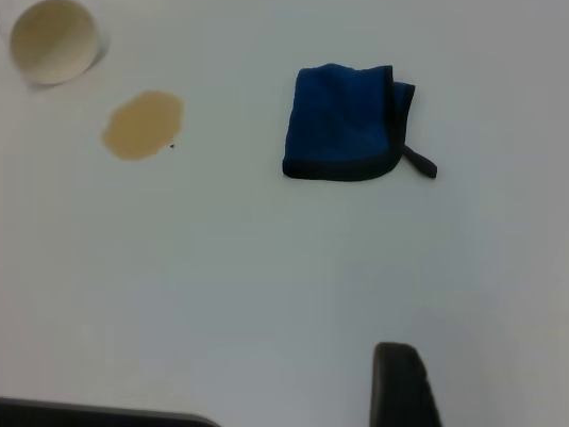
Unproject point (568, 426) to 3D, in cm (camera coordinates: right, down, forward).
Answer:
(19.5, 14.6, 45.4)

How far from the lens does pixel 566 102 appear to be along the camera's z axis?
0.61 m

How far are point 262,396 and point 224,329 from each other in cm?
6.0

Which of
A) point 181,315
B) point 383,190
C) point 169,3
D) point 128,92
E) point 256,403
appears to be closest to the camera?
point 256,403

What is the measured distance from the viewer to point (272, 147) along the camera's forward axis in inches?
23.55

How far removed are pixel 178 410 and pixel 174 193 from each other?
7.59 inches

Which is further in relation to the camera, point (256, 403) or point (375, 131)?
point (375, 131)

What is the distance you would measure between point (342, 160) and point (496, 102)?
0.16 m

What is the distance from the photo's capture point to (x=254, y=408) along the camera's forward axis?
47.0 cm

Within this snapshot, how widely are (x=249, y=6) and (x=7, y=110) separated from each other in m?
0.27

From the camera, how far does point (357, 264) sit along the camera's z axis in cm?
52.8

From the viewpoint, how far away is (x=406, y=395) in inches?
4.12

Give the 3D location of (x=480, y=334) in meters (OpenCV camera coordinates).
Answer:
(0.146, 0.091, 0.491)

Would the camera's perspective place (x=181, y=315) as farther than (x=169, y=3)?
No

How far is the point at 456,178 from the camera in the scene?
1.867 ft

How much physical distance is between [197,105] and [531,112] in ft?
1.03

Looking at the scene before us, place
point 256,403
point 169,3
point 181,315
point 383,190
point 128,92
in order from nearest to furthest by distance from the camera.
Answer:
1. point 256,403
2. point 181,315
3. point 383,190
4. point 128,92
5. point 169,3

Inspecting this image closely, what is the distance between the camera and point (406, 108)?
1.976 ft

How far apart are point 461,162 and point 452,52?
0.449ft

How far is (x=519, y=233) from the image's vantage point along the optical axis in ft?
1.76

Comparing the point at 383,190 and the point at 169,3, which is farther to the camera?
the point at 169,3

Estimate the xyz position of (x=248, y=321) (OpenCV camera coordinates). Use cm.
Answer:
(-2.8, 8.4, 50.5)

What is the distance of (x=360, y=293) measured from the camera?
514 mm
